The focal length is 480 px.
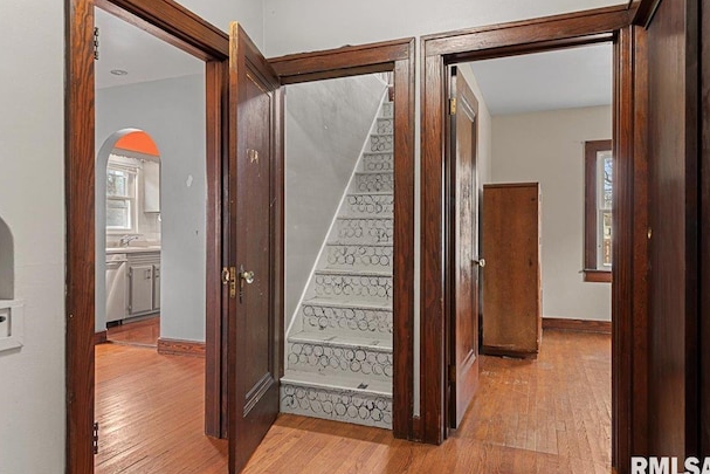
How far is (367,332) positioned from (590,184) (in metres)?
3.77

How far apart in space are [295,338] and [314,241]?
85 centimetres

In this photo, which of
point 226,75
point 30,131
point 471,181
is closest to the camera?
point 30,131

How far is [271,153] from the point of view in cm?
280

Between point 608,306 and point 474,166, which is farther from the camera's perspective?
point 608,306

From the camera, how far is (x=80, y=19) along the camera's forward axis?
166cm

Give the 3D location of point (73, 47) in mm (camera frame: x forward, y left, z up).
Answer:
(1637, 967, 650)

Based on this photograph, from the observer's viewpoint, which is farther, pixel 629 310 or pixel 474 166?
pixel 474 166

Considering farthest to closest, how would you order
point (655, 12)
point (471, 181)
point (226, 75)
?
point (471, 181), point (226, 75), point (655, 12)

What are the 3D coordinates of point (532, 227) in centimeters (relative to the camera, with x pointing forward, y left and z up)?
(441, -163, 9)

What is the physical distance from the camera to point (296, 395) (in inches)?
115

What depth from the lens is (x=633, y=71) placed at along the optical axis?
2.21 meters

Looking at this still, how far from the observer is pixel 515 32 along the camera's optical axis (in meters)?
2.38

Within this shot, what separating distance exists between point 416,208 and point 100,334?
386 cm

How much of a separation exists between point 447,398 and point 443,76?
1.76m

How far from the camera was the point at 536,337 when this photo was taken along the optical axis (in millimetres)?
4307

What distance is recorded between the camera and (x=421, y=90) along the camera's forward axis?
2557mm

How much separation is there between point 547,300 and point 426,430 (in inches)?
149

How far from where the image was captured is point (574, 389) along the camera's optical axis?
3.48 meters

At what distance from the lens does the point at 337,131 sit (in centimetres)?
423

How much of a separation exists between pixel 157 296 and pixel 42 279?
196 inches

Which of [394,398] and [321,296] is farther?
[321,296]

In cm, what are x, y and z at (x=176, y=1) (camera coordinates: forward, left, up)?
(213, 80, 104)
